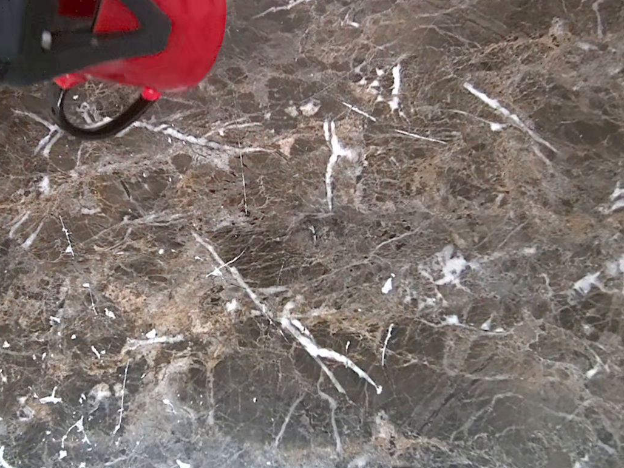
Tell me how far into the scene the spot at pixel <411, 250> sits, measured from the camera. Give it in centimetres. Digits only.
30.2
Tell me how far into the scene the spot at pixel <619, 17> sits, measured from the camera. Give it in centimetres. Digits only.
35.6
Tell me how far into the scene the spot at pixel <266, 46> sits, measured from the camera. Give it in centimetres. Digits only.
35.4
Tell me how far into the scene the spot at pixel <601, 171> sits, measured from the camera. Give it in centimetres. Digits only.
31.8
Tell me how far into the scene the spot at pixel <169, 467> sits, measured from the camera. Give it in centimetres. Digits only.
26.0
